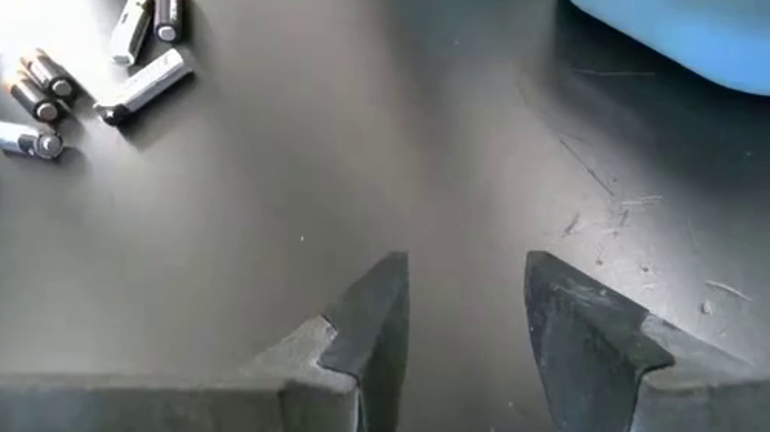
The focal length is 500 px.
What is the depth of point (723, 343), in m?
0.14
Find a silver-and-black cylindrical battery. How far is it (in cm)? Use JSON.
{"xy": [19, 139], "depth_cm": 25.2}
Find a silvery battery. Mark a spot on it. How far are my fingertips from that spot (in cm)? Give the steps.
Where the fingertips would meet: pixel (460, 273), depth ≈ 10.9 cm
Silvery battery: pixel (169, 68), depth ≈ 25.1 cm
Forward = object depth − fingertip depth = 25.1 − 10.9 = 14.2 cm
Right of the fingertips ≈ -13.3 cm
Down from the fingertips ≈ -7.9 cm
Distance = √(forward² + right² + down²) = √(14.2² + (-13.3)² + (-7.9)²) = 21.0 cm
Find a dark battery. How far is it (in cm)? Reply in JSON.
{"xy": [19, 85], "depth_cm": 27.6}
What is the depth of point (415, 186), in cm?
19.3
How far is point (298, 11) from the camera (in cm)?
26.4
